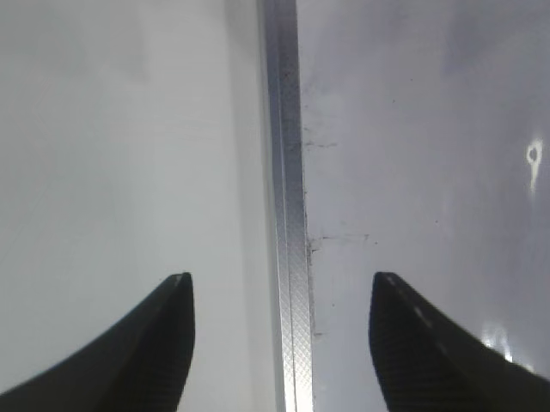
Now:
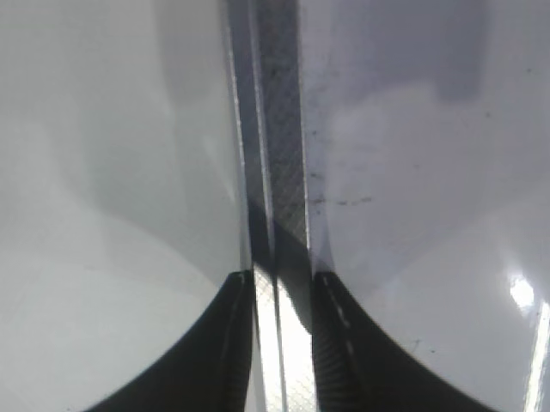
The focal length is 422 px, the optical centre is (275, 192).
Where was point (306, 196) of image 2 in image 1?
[302, 147]
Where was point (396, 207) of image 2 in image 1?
[350, 156]
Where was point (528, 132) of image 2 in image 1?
[415, 118]
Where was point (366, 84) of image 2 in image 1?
[331, 89]
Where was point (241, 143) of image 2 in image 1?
[268, 117]
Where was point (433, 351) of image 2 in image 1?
[376, 248]
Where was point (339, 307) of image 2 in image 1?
on the gripper
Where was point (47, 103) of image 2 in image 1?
[176, 92]
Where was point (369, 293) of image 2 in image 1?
[337, 208]
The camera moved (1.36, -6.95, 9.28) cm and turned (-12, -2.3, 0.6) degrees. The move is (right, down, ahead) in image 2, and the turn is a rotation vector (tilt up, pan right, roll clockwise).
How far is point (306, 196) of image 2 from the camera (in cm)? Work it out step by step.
Same point in image 1: (302, 147)
Lens distortion: small
Without the rotation = (302, 147) rotated by (12, 2.3, -0.6) degrees = (320, 53)
Disparity in y = 53 − 196 = -143 px
Pixels from centre = 53 − 192 = -139 px
Depth = (focal length × move down − pixels from centre × move ahead) ÷ disparity = (422 × (-6.95) − (-139) × 9.28) ÷ (-143) = (-2932.9 − (-1289.92)) ÷ (-143) = -1642.98 ÷ (-143) = 11.5 cm
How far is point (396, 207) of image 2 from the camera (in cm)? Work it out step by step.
Same point in image 1: (350, 156)
Lens distortion: small
Without the rotation = (350, 156) rotated by (12, 2.3, -0.6) degrees = (370, 62)
Disparity in y = 62 − 207 = -145 px
Pixels from centre = 62 − 192 = -130 px
Depth = (focal length × move down − pixels from centre × move ahead) ÷ disparity = (422 × (-6.95) − (-130) × 9.28) ÷ (-145) = (-2932.9 − (-1206.4)) ÷ (-145) = -1726.5 ÷ (-145) = 11.9 cm
